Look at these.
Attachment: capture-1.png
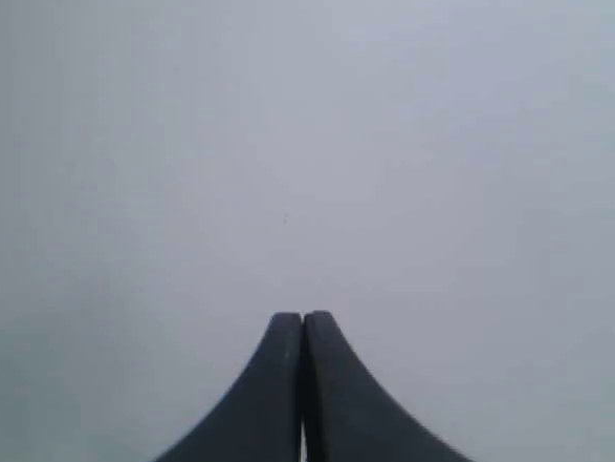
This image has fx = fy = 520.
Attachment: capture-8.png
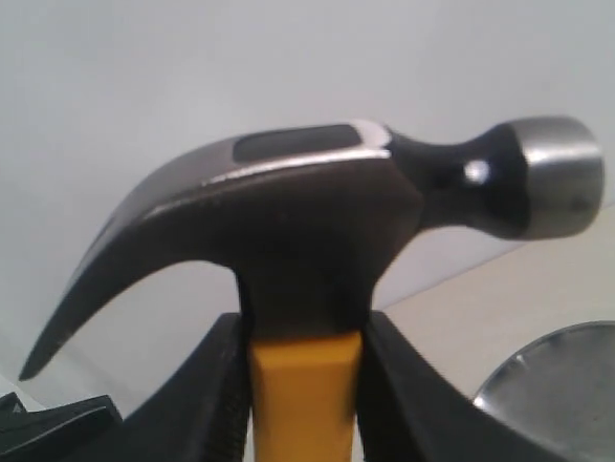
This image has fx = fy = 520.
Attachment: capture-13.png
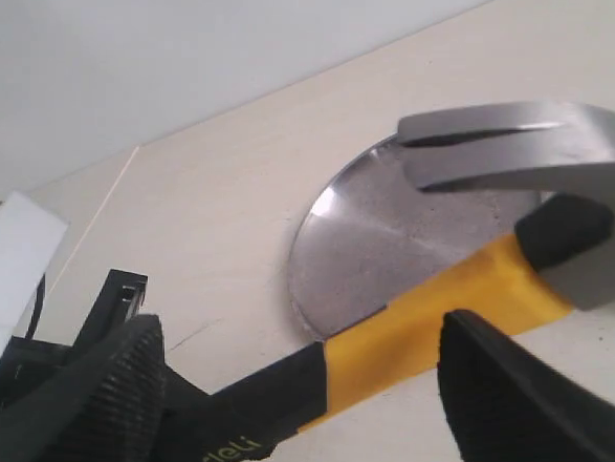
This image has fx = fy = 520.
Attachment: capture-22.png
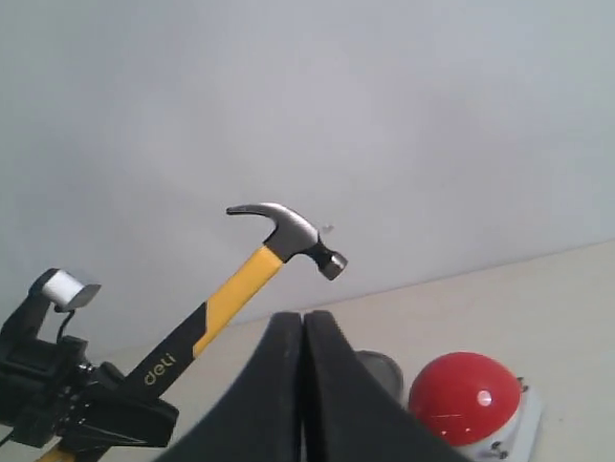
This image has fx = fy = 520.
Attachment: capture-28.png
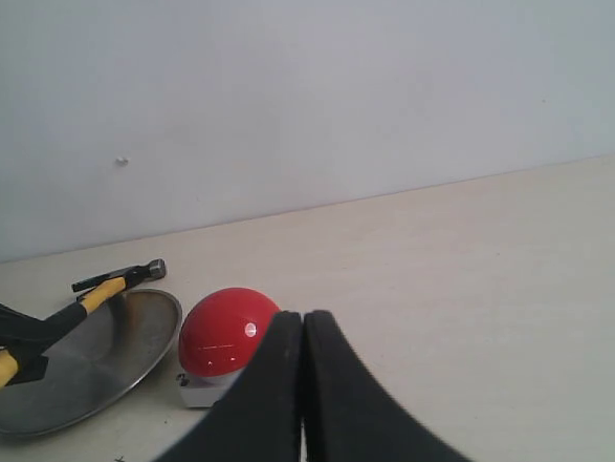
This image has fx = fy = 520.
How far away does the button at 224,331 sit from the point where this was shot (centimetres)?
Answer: 38.6 cm.
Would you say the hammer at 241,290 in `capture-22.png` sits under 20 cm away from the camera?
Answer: No.
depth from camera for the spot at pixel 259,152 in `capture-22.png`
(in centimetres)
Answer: 74.8 cm.
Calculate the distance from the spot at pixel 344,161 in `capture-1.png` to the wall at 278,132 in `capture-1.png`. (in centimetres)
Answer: 5.7 cm.
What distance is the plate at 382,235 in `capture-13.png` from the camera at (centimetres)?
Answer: 39.1 cm.
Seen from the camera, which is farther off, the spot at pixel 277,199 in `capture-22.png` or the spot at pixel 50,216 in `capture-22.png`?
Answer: The spot at pixel 50,216 in `capture-22.png`.
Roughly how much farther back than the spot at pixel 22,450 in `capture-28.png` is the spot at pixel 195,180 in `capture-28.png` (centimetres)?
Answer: 26.0 cm.
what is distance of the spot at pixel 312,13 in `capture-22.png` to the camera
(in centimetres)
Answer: 61.5 cm.
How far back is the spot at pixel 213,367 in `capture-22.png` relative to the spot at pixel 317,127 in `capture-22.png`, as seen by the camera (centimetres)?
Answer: 12.4 cm.
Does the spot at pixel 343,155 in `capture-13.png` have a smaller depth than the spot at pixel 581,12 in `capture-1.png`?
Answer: No.
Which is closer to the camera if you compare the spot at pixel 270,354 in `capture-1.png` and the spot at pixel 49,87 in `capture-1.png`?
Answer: The spot at pixel 270,354 in `capture-1.png`.
